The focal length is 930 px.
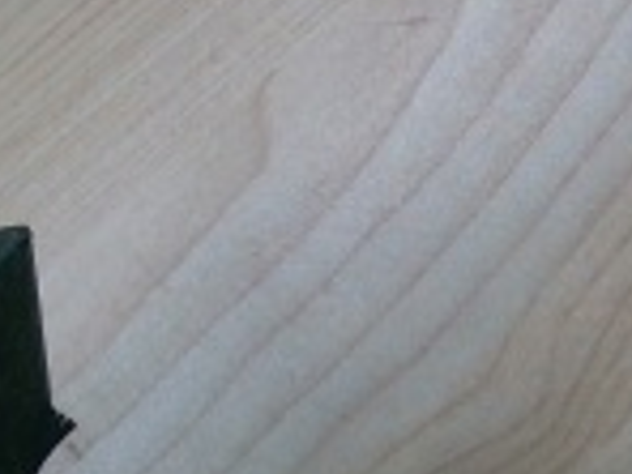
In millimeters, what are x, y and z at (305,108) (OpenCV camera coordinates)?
(-2, -22, 164)

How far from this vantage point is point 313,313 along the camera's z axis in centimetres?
14.8

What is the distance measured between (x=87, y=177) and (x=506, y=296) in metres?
0.077

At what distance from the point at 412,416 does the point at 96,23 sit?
0.097m

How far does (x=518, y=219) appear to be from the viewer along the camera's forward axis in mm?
148

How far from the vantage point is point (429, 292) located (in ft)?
0.480

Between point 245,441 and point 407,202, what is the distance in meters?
0.047

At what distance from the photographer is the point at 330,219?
154 millimetres

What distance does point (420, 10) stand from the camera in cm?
16.8

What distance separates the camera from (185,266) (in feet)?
0.512

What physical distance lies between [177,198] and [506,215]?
56 mm

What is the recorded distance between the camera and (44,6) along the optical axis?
0.605 feet

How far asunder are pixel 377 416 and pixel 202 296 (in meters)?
0.036

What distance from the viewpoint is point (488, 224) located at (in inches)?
5.86

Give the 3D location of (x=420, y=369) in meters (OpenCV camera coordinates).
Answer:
(0.016, 0.021, 0.142)

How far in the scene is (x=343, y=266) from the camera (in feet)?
0.494

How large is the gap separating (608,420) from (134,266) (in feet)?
0.265

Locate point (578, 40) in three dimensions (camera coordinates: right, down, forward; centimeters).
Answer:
(4.5, -3.3, 15.9)
